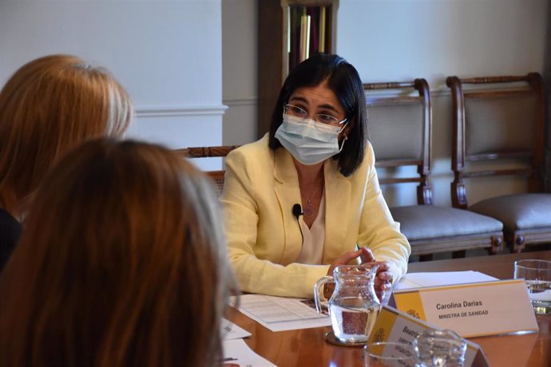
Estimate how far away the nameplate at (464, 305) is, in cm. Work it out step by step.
Edges: (397, 309), (529, 297)
Actual size ≈ 22.0 cm
Size in pixels = √((529 - 397)² + (309 - 297)²) = 133 px
Focal length ≈ 1670 px
Distance from the camera = focal length × actual size / size in pixels = 1670 × 22.0 / 133 = 276.2 cm
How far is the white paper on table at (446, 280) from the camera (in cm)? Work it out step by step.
Edges: (394, 288), (497, 278)
Actual size ≈ 18.7 cm
Size in pixels = √((497 - 394)² + (288 - 278)²) = 103 px
Distance from the camera = focal length × actual size / size in pixels = 1670 × 18.7 / 103 = 303.2 cm
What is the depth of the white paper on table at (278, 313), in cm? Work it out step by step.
Edges: (238, 310), (330, 320)
Actual size ≈ 15.9 cm
Size in pixels = √((330 - 238)² + (320 - 310)²) = 93 px
Distance from the camera = focal length × actual size / size in pixels = 1670 × 15.9 / 93 = 285.5 cm
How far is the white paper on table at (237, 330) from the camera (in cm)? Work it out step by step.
Edges: (221, 334), (251, 334)
Actual size ≈ 4.8 cm
Size in pixels = 251 - 221 = 30 px
Distance from the camera = focal length × actual size / size in pixels = 1670 × 4.8 / 30 = 267.2 cm
